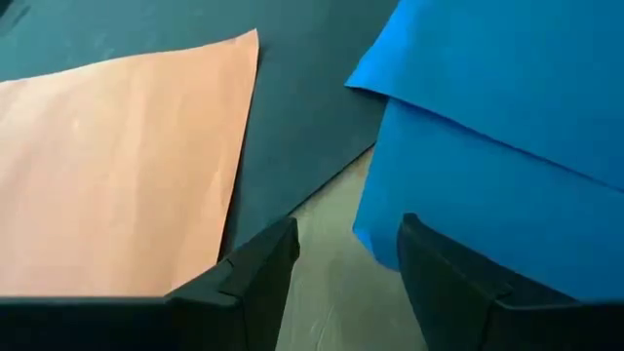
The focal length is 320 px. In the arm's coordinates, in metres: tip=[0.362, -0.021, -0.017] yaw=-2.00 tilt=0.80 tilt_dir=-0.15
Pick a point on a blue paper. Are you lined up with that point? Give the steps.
Blue paper: at (391, 243)
Spot straight below the gripper: (343, 233)
Error right in the image ≈ 0.016 m
Error up in the image ≈ -0.005 m
Image right, in the arm's axes = (cos(yaw), sin(yaw)) = (cos(-2.00), sin(-2.00)) = (-0.416, -0.909)
Image up, in the arm's axes = (-sin(yaw), cos(yaw)) = (0.909, -0.416)
Move = error right × image right + error up × image up = 0.016 × (-0.416, -0.909) + (-0.005) × (0.909, -0.416) = (-0.011, -0.012) m
Target = tip + move = (0.362, -0.021) + (-0.011, -0.012) = (0.351, -0.033) m
Distance to move = √((-0.011)² + (-0.012)²) = 0.016 m
Lined up (within 0.02 m)? 0.016 < 0.02, so yes
